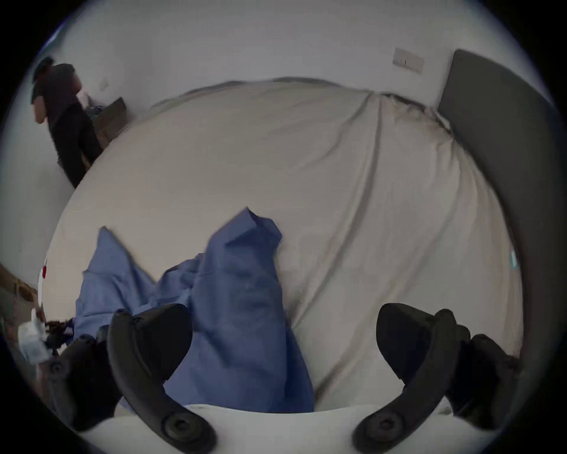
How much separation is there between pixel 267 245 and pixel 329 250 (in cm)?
8.2

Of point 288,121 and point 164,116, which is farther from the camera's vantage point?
point 164,116

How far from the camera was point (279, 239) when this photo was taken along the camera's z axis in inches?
8.70

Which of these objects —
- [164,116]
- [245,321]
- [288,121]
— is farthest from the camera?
[164,116]

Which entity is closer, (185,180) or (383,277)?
(383,277)

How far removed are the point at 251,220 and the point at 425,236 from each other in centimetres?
27.8

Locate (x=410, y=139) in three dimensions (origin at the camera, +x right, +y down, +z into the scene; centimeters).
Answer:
(37.5, -26.0, 36.0)

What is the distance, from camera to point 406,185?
27.0 centimetres

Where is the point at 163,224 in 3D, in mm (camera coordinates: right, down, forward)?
(-213, -5, 251)

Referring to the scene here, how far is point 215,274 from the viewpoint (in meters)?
0.175

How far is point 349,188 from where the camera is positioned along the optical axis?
26.8 cm

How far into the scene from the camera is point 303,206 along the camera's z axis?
0.253 m

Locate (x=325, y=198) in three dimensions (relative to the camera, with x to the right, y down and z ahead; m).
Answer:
(0.067, -0.046, 0.259)

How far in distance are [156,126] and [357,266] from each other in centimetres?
84.2

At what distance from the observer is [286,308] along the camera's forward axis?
183mm

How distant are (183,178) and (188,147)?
5.08 inches

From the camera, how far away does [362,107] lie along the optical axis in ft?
1.503

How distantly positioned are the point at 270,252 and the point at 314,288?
0.069 meters

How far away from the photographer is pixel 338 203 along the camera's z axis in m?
0.254

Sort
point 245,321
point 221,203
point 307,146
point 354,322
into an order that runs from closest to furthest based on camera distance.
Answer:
point 245,321, point 354,322, point 221,203, point 307,146

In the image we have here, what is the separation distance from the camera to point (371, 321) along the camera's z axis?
0.167m

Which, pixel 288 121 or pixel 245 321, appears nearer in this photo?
pixel 245 321

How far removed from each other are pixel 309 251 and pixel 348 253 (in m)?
0.054
